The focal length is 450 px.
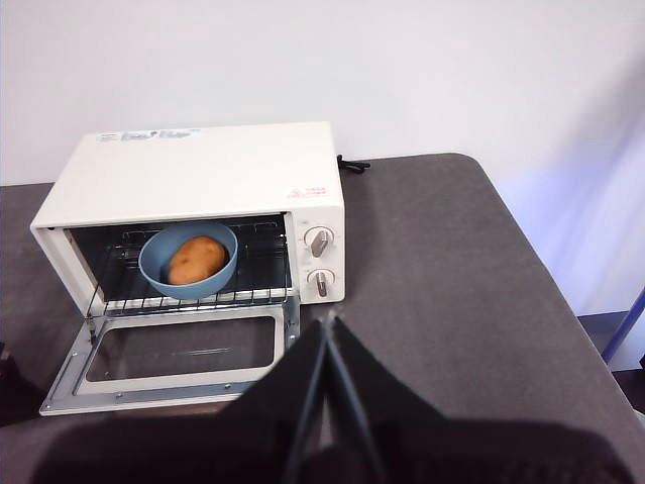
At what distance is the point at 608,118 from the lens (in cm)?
98.0

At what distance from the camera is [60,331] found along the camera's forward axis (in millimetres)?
655

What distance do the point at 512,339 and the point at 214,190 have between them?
0.45 metres

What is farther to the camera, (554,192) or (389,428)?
(554,192)

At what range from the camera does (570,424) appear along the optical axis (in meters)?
0.54

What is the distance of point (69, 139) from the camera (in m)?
0.88

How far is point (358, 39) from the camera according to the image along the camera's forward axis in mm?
806

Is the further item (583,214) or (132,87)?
(583,214)

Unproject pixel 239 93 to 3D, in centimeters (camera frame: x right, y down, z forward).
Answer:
(-15.4, -27.7, 85.3)

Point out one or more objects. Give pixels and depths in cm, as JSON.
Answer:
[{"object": "potato", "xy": [195, 259], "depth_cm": 55.9}]

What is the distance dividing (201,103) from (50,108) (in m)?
0.27

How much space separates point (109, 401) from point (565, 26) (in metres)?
0.96

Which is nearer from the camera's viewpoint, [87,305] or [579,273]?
[87,305]

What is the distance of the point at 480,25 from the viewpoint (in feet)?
2.67

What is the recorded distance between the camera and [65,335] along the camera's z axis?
2.130 feet

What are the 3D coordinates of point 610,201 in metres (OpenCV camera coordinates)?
(0.736, -0.104, 1.159)

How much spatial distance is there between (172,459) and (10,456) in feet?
2.04

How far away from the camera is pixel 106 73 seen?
0.81 metres
